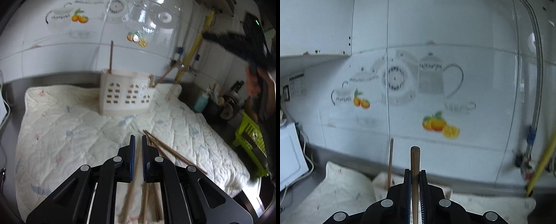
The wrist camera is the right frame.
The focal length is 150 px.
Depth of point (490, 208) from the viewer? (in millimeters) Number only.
348
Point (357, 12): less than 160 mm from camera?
no
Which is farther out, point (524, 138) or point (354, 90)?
point (354, 90)
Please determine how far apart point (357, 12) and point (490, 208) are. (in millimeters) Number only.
723
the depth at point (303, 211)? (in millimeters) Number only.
322
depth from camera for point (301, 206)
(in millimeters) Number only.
339
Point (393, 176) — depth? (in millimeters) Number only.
381
